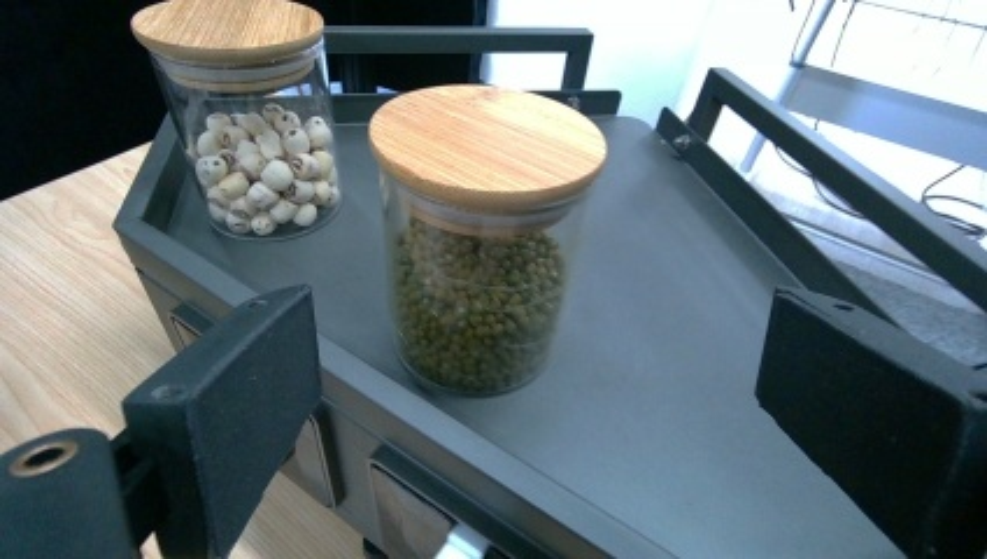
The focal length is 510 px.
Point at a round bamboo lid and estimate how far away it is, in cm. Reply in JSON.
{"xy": [492, 150], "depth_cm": 13.4}
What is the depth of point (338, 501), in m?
0.22
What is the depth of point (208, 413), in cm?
6.2
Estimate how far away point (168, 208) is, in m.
0.23
